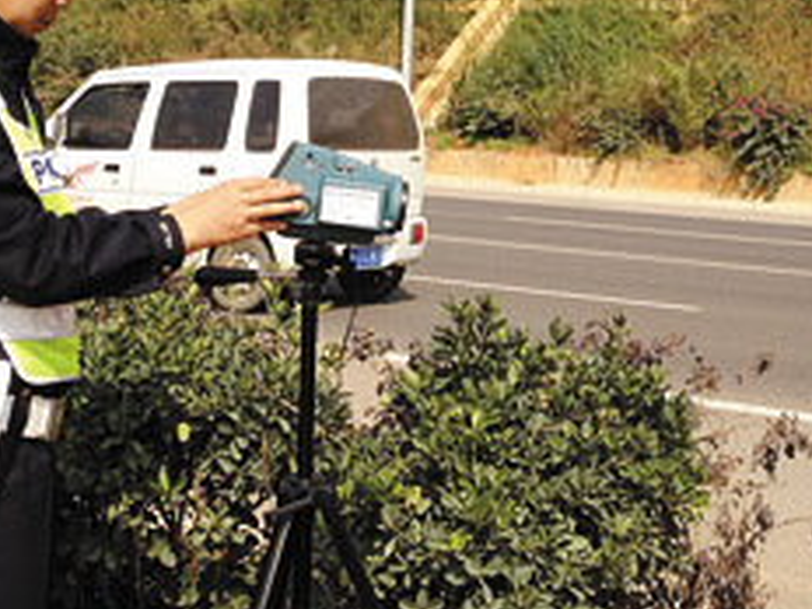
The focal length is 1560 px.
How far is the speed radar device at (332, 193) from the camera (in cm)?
245.5
